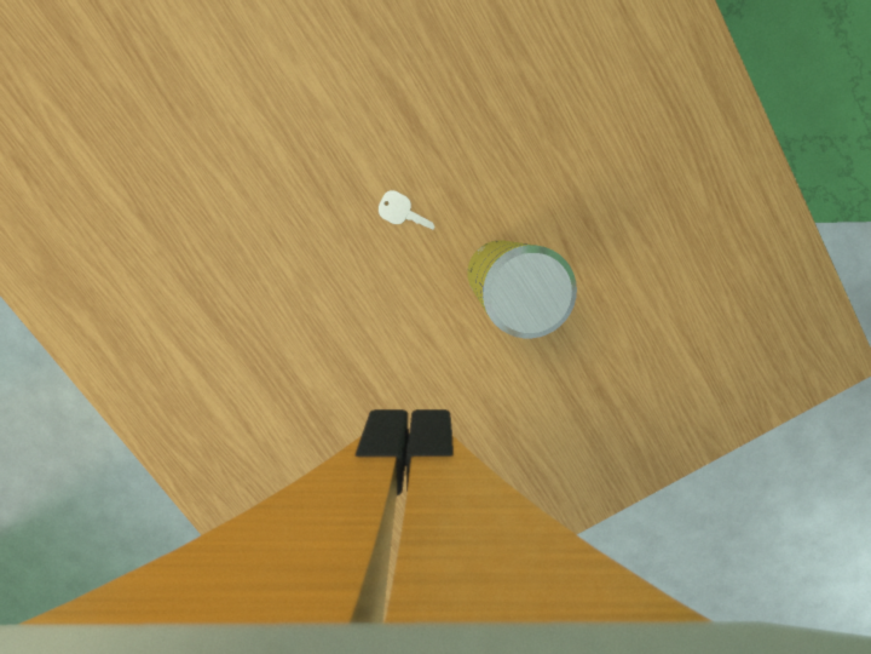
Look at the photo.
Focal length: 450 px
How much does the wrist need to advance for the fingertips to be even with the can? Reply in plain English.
Along the tool axis, the can sits beyond the tool tip by 14.0 cm.
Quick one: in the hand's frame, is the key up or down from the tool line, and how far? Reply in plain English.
In gripper coordinates, the vertical delta from the gripper's pointing axis to the key is 6.8 cm up.
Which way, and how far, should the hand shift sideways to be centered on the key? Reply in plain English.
The side offset from the fingertips to the key works out to 2.1 cm to the left.
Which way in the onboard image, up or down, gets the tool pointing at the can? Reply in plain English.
For the jaws to point directly at the can, the camera frame direction is up.
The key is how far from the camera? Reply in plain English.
The estimated depth of the key from the camera is 36.9 cm.
